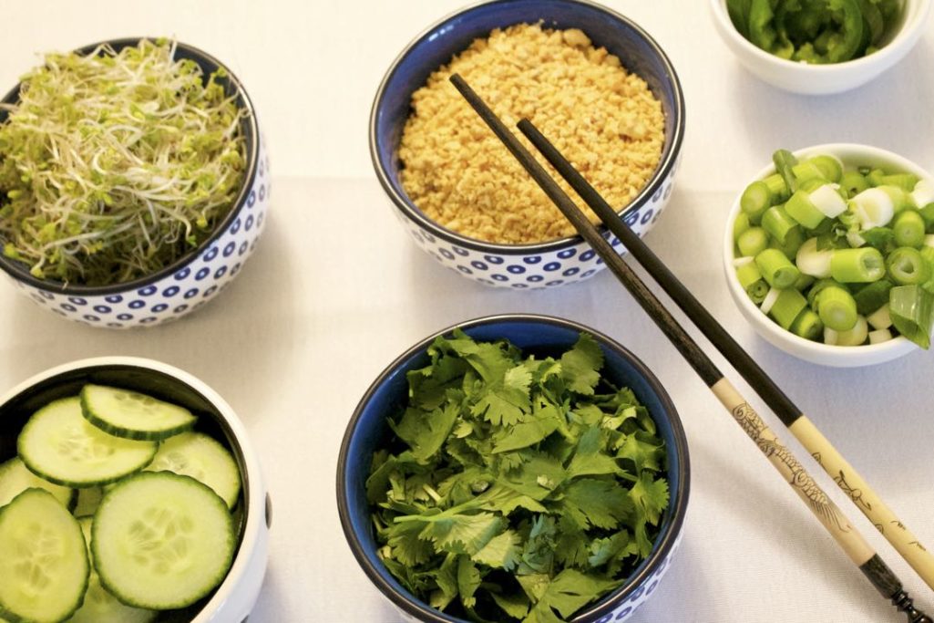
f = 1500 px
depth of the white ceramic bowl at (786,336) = 20.9 in
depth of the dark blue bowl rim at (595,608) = 18.4 in
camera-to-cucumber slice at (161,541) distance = 19.0 in
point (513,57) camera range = 23.6 in
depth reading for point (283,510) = 22.0 in
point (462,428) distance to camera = 20.3 in
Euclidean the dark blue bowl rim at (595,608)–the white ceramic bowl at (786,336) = 5.0 in
